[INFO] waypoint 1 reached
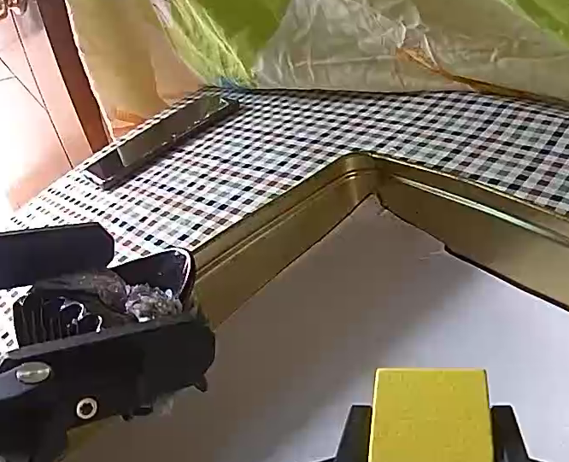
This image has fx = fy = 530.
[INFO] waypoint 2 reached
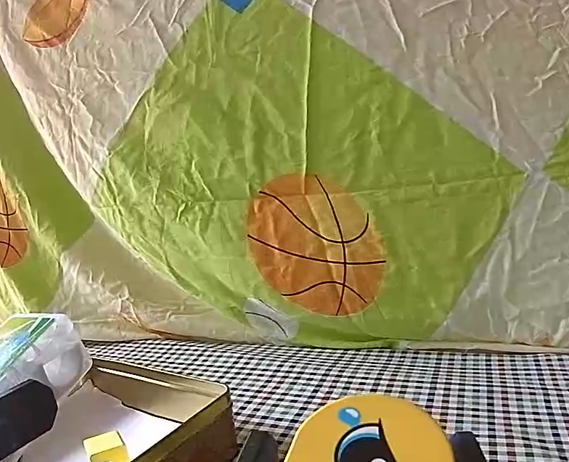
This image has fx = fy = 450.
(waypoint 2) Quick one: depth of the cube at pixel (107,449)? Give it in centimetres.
Around 25.8 cm

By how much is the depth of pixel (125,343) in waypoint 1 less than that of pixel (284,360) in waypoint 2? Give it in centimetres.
37.6 cm

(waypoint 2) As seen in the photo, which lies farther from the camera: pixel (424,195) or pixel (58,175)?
Pixel (58,175)

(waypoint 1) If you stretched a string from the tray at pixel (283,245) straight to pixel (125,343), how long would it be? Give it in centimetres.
Around 15.0 cm

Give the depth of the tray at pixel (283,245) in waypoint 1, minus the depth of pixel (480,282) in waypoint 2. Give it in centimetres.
-18.6 cm

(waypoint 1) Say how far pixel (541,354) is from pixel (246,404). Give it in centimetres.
Around 12.2 cm

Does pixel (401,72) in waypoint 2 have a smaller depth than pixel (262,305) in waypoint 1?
No

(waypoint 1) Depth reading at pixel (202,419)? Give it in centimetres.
Around 20.8 cm

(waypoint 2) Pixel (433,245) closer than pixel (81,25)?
Yes

